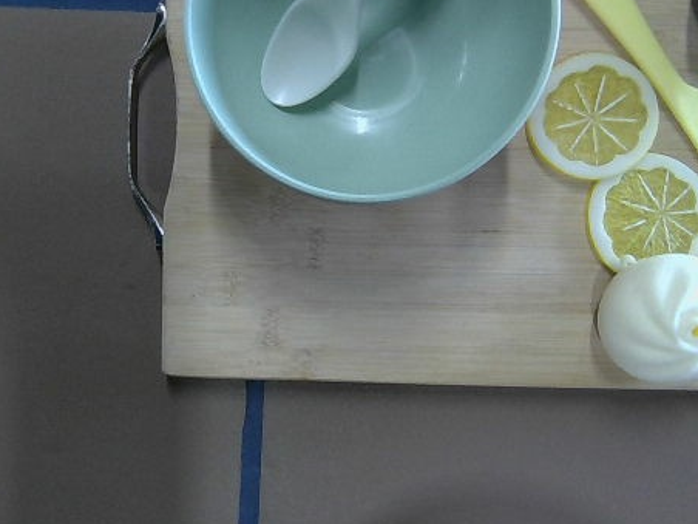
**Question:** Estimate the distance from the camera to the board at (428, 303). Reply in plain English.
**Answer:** The depth at the board at (428, 303) is 341 millimetres.

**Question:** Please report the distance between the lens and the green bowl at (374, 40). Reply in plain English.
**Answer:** From the lens, the green bowl at (374, 40) is about 316 millimetres away.

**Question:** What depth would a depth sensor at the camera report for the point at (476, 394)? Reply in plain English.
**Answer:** The photo places the point at (476, 394) at a depth of 351 millimetres.

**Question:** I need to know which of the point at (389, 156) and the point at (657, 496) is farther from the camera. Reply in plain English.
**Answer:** Of the point at (389, 156) and the point at (657, 496), the more distant from the viewpoint is the point at (657, 496).

